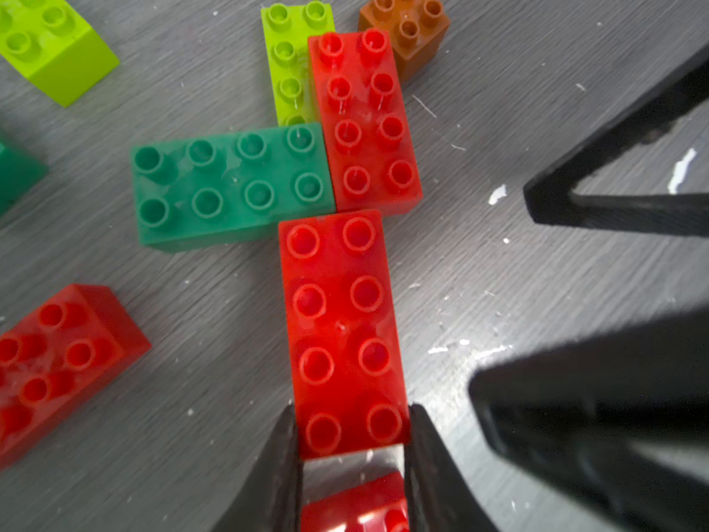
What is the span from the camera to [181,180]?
9.6 cm

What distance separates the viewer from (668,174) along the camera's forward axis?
0.170 m

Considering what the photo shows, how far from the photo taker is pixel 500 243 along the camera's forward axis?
150mm

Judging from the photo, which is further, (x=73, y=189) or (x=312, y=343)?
(x=73, y=189)

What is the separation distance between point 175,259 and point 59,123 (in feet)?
0.250

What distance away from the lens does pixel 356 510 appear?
11.4cm

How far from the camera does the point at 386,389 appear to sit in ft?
0.266

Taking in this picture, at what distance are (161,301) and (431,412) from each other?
12.6cm

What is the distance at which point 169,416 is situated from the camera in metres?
0.120

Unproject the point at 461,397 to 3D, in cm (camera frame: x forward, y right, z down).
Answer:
(13.8, 4.8, 5.6)

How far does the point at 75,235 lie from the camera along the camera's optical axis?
0.122 m

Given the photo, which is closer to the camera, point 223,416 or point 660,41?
point 223,416

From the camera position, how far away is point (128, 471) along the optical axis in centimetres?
11.5

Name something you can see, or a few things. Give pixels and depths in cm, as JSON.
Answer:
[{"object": "lime brick", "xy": [289, 69], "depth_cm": 12.1}, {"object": "dark green brick", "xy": [229, 185], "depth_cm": 9.8}, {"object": "spare red brick", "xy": [21, 386], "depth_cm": 9.7}, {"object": "small orange brick", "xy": [406, 32], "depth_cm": 13.2}, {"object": "held red brick", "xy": [342, 331], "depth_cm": 8.3}]

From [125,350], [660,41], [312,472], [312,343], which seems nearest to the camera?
[312,343]

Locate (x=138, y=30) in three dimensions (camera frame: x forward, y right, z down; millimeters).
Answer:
(135, -103, -104)

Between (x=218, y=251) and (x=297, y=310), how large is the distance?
6.9cm

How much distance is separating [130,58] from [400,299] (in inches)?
6.44
